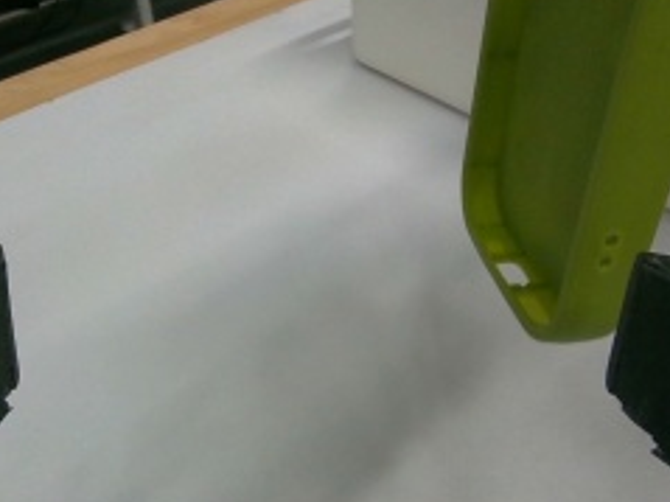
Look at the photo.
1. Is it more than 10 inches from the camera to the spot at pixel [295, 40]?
Yes.
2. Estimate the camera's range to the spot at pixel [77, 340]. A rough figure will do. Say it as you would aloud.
Ten inches.
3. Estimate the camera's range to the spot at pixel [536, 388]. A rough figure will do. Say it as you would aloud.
Nine inches.
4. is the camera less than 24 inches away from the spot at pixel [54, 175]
Yes.
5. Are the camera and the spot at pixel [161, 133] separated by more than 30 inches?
No.
